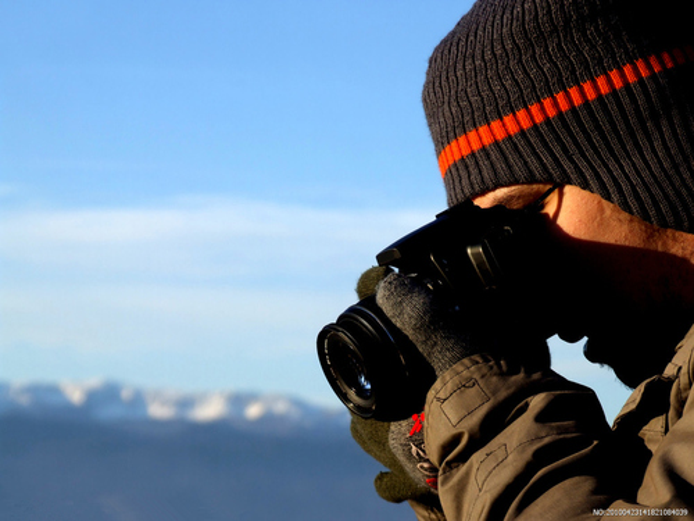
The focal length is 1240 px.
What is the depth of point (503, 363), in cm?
67.2
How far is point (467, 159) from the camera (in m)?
0.806
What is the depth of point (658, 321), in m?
0.737
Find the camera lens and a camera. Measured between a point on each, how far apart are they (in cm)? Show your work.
Camera lens: at (372, 364), depth ≈ 69.7 cm
Camera: at (461, 282), depth ≈ 71.6 cm
Difference across the image ≈ 6.9 cm
Depth difference = 71.6 - 69.7 = 1.9 cm
Distance = √(difference across the image² + depth difference²) = √(6.9² + 1.9²) = 7.2 cm
